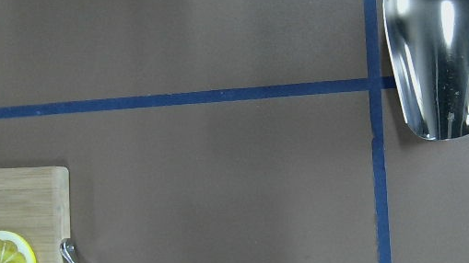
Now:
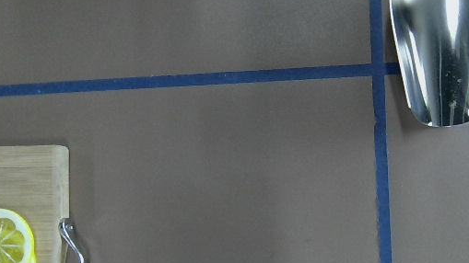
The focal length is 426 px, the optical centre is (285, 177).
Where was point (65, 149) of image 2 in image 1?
[65, 170]
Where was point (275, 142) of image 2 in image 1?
[272, 159]
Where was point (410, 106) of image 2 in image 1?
[406, 119]
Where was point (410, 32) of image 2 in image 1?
[405, 45]
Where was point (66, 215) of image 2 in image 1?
[67, 236]
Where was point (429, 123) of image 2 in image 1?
[427, 137]
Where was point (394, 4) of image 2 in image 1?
[389, 17]
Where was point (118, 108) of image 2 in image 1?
[116, 127]
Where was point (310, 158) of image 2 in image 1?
[309, 174]
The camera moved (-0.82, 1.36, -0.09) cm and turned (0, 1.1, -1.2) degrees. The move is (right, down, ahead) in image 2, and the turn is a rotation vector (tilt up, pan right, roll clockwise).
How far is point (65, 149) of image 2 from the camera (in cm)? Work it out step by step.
Match in image 1: (65, 170)
Lens distortion: small
With the camera's turn undone = (65, 170) rotated by (0, -1.1, 1.2) degrees = (55, 165)
Disparity in y = 165 − 149 = 16 px
Pixels from centre = 165 − 177 = -12 px
Depth = (focal length × move down − pixels from centre × move ahead) ÷ disparity = (426 × 1.36 − (-12) × (-0.09)) ÷ 16 = (579.36 − 1.08) ÷ 16 = 578.28 ÷ 16 = 36.1 cm
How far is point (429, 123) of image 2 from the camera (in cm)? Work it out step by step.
Match in image 1: (427, 137)
Lens distortion: small
With the camera's turn undone = (427, 137) rotated by (0, -1.1, 1.2) degrees = (419, 140)
Disparity in y = 140 − 123 = 17 px
Pixels from centre = 140 − 177 = -37 px
Depth = (focal length × move down − pixels from centre × move ahead) ÷ disparity = (426 × 1.36 − (-37) × (-0.09)) ÷ 17 = (579.36 − 3.33) ÷ 17 = 576.03 ÷ 17 = 33.9 cm
